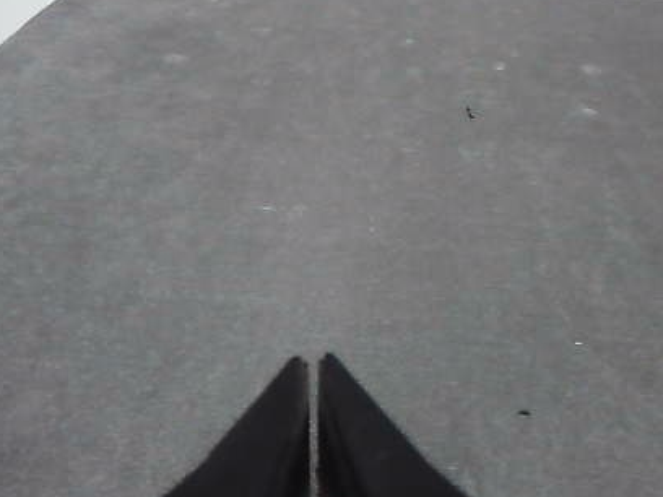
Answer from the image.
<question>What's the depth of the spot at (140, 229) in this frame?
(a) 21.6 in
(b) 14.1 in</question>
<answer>(b) 14.1 in</answer>
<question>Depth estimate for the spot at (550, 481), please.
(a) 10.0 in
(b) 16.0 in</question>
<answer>(a) 10.0 in</answer>
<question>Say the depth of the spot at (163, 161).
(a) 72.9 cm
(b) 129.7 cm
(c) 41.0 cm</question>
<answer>(c) 41.0 cm</answer>
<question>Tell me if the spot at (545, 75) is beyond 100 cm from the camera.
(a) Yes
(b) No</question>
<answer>(b) No</answer>
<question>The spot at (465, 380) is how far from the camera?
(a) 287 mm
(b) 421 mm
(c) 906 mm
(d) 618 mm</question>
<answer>(a) 287 mm</answer>
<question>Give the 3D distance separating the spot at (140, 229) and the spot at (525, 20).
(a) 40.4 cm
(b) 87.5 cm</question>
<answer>(a) 40.4 cm</answer>
